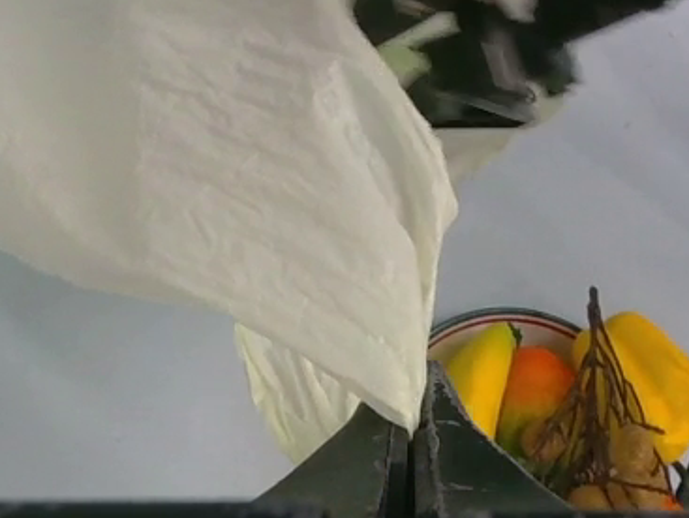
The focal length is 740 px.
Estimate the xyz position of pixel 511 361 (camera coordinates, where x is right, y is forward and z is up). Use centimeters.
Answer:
(9.3, 39.8, -5.6)

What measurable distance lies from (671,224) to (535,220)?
113 millimetres

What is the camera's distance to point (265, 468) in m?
0.40

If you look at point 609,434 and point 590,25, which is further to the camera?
point 609,434

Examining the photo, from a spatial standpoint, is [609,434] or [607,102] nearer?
[609,434]

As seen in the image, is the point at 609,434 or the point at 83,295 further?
the point at 83,295

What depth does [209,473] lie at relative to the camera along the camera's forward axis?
396 mm

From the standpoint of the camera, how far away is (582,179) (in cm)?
51.3

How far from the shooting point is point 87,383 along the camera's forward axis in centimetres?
39.8

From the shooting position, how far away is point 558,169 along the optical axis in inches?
20.12

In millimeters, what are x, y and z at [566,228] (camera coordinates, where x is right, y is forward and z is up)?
(154, 497, 22)

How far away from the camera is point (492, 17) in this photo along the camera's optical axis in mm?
208

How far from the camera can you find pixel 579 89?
539mm

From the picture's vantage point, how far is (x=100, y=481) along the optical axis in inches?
15.09

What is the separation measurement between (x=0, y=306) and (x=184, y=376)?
10.2 centimetres

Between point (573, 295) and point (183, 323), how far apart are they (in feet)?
0.83

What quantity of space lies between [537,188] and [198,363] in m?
0.26
